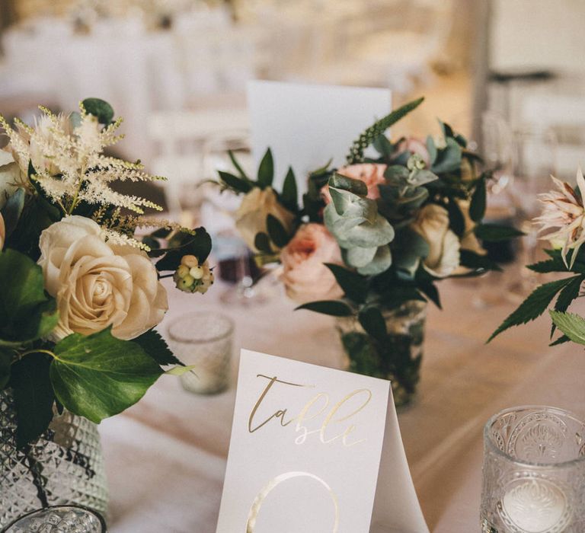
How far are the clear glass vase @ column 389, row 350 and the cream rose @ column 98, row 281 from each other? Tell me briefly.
12.4 inches or so.
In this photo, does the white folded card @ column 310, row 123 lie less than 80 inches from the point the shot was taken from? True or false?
True.
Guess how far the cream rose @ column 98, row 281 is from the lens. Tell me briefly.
I'd say 24.2 inches.
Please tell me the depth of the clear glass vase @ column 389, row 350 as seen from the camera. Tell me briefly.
33.2 inches or so.
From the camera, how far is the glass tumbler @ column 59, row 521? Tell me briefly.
Estimated at 26.2 inches.
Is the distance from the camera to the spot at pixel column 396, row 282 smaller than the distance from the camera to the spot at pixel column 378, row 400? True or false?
False.
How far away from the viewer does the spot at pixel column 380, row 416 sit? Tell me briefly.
Roughly 25.6 inches from the viewpoint.
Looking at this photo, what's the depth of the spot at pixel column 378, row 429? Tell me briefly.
Roughly 25.6 inches.
